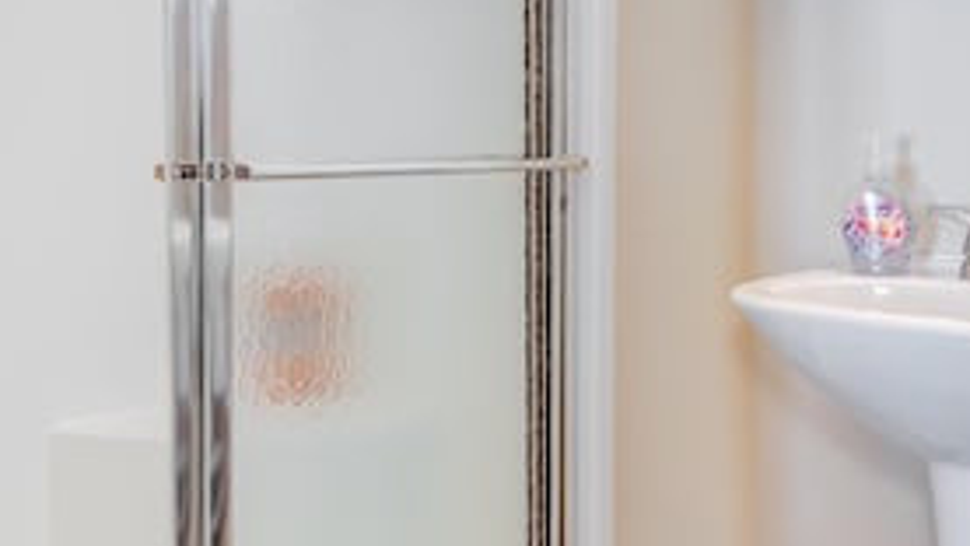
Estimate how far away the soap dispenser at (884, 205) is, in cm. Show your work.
Edge pixels: (872, 143), (882, 274)
Physical size ≈ 16.9 cm
Size in pixels = sqrt((882 - 872)^2 + (274 - 143)^2) = 131 px
Focal length ≈ 1240 px
Depth = focal length * physical size / size in pixels = 1240 * 16.9 / 131 = 160.0 cm
